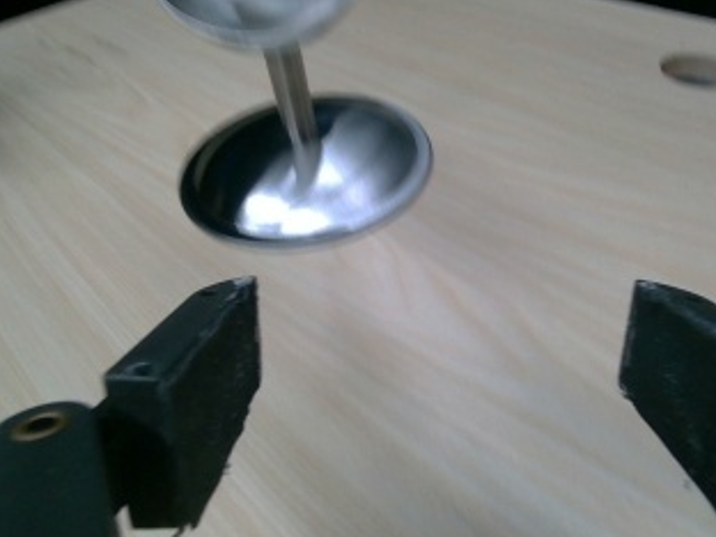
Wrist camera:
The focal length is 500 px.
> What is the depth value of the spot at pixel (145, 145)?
Roughly 332mm
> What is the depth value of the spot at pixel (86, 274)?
Roughly 258mm
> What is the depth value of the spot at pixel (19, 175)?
Roughly 325mm
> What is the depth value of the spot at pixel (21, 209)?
Roughly 301mm
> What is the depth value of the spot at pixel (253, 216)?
Roughly 270mm
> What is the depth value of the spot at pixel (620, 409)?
Roughly 176mm
